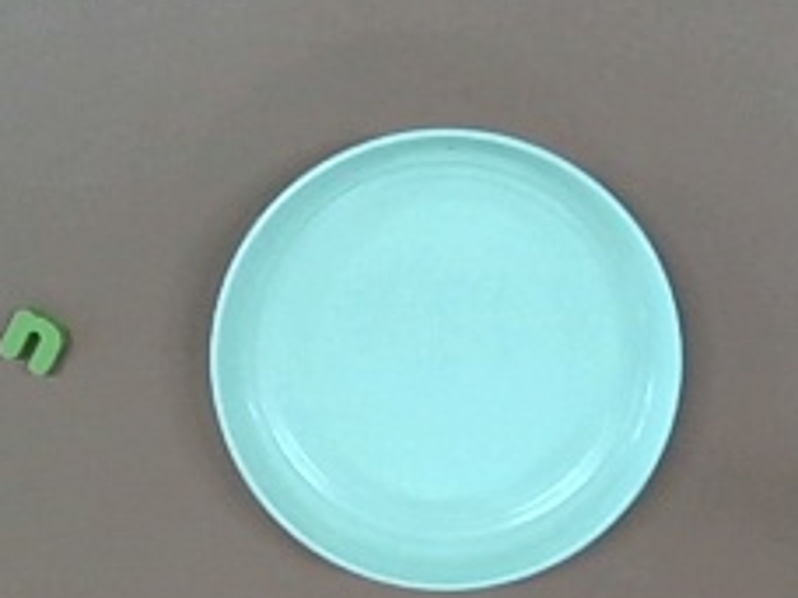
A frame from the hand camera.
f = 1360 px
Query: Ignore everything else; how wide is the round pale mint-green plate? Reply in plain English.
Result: Roughly 7.8 inches.
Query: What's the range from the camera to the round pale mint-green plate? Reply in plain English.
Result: Roughly 23.2 inches from the viewpoint.
